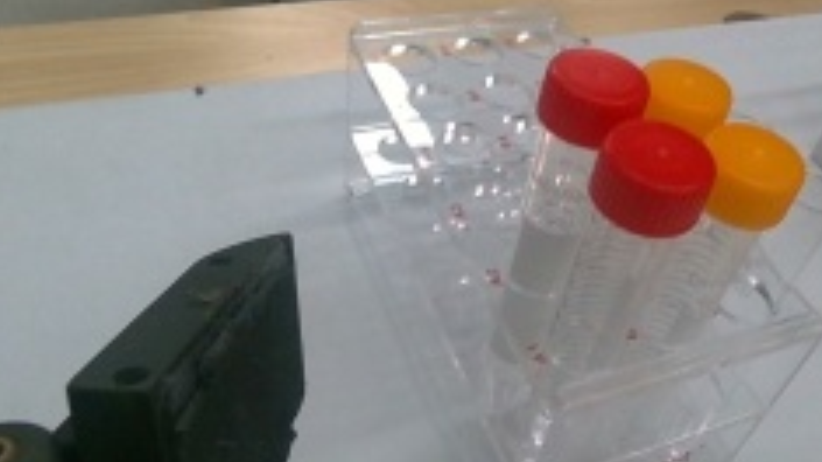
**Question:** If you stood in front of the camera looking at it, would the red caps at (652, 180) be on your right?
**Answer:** No

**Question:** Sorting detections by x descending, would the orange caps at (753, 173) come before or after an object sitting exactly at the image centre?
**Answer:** Before

